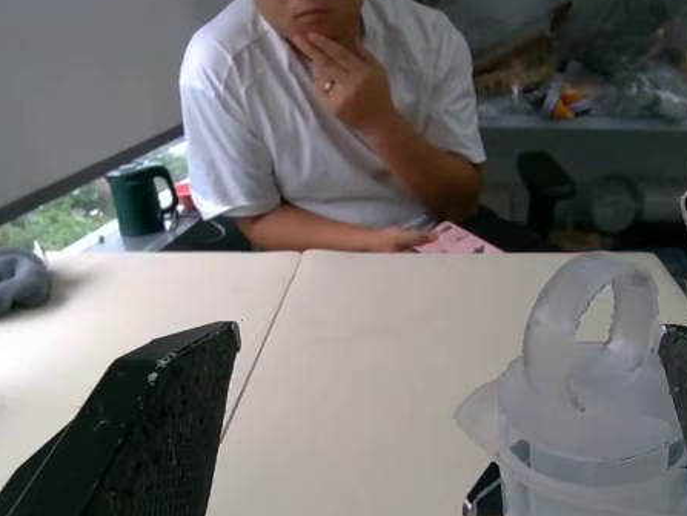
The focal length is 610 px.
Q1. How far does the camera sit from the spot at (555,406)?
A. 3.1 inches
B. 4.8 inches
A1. B

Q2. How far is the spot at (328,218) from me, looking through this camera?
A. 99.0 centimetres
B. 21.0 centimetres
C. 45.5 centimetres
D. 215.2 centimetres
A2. A

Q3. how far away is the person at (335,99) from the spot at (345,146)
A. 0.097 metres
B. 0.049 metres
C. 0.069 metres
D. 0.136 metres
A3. A

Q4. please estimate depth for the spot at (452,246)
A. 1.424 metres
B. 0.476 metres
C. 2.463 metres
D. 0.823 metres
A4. D

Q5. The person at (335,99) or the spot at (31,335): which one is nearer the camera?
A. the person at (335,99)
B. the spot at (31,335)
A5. B

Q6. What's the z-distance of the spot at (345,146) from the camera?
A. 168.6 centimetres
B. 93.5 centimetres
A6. B

